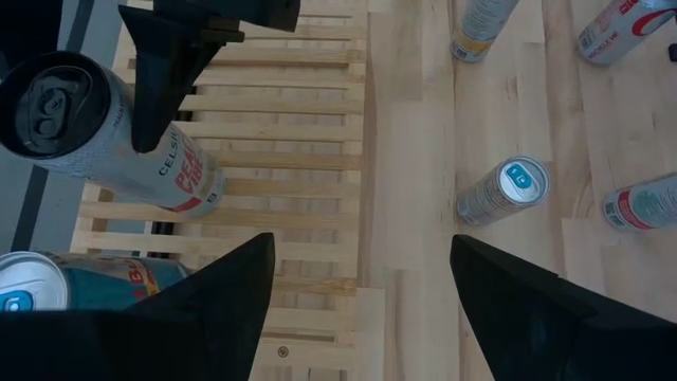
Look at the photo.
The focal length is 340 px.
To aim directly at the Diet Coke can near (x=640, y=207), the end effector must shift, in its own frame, down.
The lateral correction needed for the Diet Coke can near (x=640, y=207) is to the right.
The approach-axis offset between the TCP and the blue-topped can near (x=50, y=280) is 4 centimetres.
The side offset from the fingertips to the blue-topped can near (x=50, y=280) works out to 14 centimetres to the left.
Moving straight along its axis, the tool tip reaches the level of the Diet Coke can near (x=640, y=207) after 27 centimetres.
